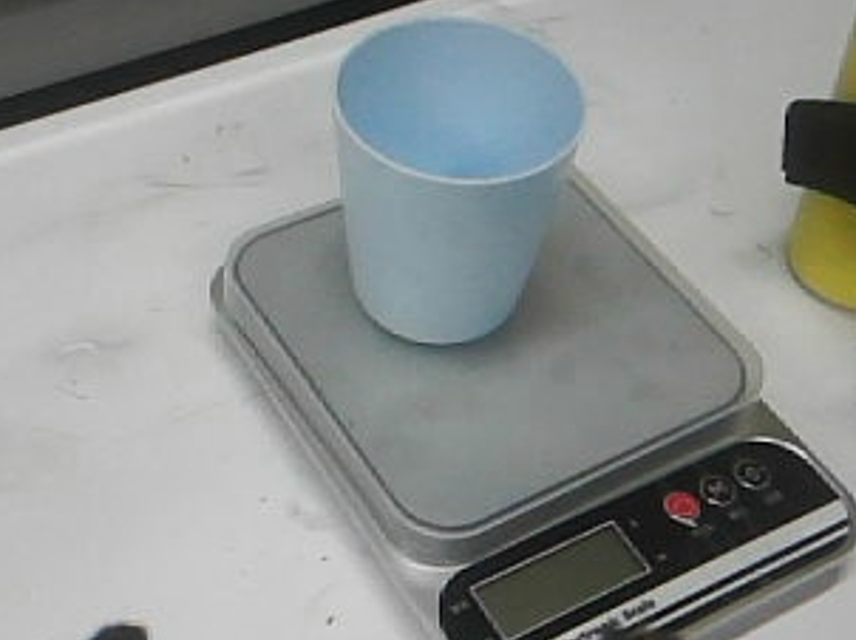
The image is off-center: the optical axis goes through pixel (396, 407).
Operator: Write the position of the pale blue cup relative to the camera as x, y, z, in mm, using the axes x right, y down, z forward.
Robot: (20, -93, 440)
